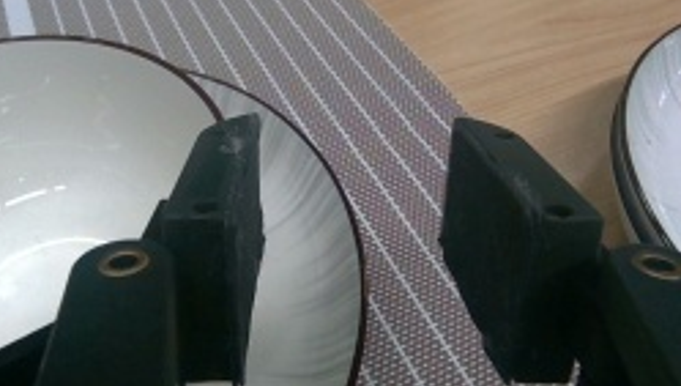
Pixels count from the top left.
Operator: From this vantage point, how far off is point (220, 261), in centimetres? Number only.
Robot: 7.6
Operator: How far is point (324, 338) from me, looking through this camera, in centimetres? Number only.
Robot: 16.3
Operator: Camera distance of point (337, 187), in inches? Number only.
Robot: 7.0
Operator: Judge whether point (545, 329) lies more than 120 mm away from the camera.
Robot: no
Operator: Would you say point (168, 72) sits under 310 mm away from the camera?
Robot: yes
